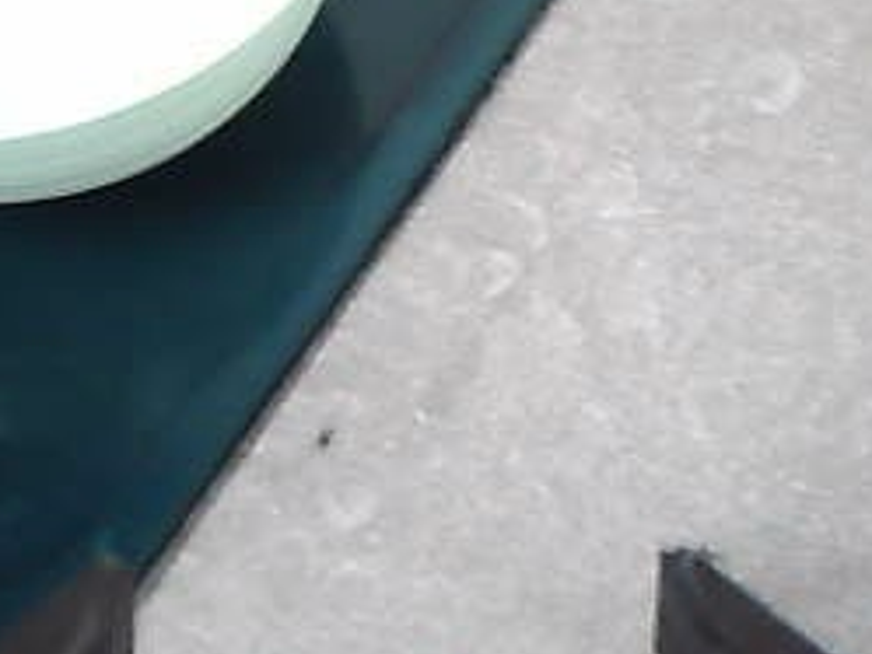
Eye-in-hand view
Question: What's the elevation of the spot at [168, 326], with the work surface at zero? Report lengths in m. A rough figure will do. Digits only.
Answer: 0.00

